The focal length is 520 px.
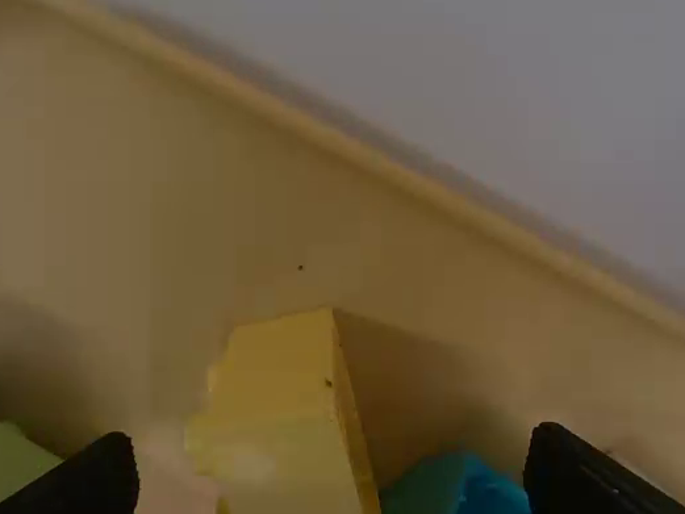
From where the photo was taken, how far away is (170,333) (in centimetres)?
10.5

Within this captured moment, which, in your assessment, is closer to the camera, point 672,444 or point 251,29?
point 251,29

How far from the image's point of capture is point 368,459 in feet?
0.370

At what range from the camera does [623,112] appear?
9.4cm

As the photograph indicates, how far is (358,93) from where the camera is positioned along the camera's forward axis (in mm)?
91

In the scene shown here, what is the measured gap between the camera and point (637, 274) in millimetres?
103

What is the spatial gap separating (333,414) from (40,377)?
73mm

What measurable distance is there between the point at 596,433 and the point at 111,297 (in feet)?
0.359

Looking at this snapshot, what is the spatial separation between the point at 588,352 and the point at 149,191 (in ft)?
0.312

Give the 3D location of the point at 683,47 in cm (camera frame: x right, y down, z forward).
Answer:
(6.0, -3.7, 9.2)

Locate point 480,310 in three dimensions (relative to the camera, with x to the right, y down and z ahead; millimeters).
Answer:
(28, 11, 105)

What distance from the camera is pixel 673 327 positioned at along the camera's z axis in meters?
0.107

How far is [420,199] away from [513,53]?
0.097 feet

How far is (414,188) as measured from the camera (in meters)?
0.094

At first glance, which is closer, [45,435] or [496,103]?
[496,103]

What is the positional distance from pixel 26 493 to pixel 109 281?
0.044 meters

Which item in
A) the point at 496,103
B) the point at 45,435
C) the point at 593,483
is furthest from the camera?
the point at 45,435

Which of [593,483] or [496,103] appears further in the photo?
[496,103]

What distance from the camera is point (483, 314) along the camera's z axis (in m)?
0.105

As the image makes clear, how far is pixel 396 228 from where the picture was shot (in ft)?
0.324

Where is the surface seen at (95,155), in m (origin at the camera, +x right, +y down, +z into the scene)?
(-0.045, -0.019, 0.093)

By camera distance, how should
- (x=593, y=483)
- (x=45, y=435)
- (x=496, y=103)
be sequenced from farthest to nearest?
(x=45, y=435)
(x=496, y=103)
(x=593, y=483)

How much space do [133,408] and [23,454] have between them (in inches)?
0.97
